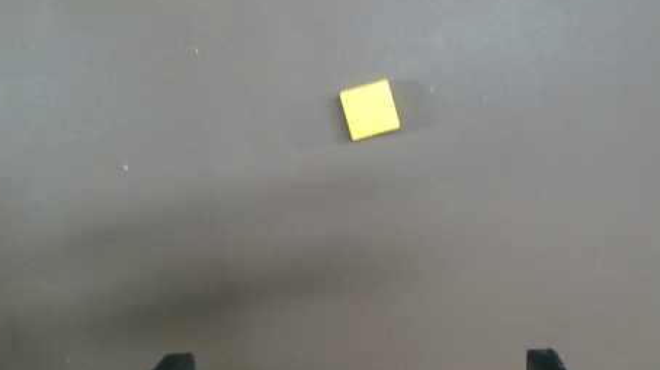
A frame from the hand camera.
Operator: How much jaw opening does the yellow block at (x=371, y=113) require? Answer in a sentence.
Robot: The yellow block at (x=371, y=113) is roughly 53 millimeters across.
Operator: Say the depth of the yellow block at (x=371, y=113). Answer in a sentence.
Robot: The z-distance from the camera to the yellow block at (x=371, y=113) is 581 millimeters.
